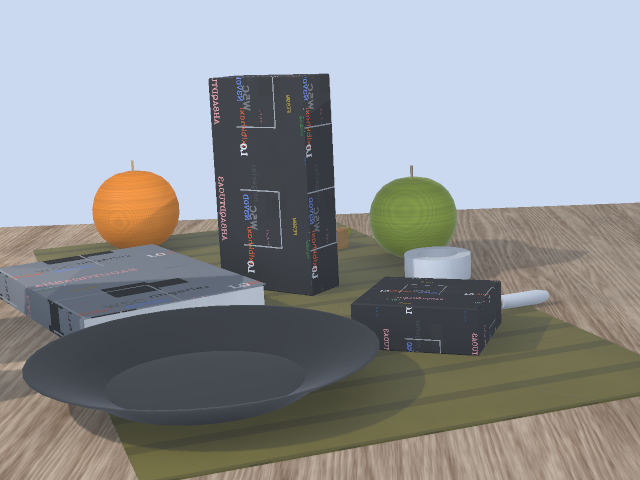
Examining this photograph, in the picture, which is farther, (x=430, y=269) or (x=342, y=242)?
(x=342, y=242)

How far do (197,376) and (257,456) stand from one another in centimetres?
12.1

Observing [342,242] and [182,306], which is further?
[342,242]

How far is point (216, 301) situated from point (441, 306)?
17.4 cm

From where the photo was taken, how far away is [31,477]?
502mm

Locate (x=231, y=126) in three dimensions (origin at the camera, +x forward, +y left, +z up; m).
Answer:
(0.828, 0.069, 0.088)

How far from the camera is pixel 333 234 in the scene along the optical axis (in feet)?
2.725

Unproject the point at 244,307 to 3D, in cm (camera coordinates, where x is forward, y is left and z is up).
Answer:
(70.4, 5.0, -4.5)

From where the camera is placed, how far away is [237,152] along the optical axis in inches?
32.66

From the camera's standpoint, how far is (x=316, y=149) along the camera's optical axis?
2.636 ft

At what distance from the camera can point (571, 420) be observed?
1.774 feet

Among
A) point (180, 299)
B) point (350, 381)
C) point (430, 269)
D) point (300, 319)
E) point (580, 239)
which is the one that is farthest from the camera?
point (580, 239)

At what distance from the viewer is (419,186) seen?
90.2 cm

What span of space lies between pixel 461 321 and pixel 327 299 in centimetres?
17.5

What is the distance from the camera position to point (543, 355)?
64.4 centimetres

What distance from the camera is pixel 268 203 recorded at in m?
0.821

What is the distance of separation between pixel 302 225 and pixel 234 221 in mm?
66
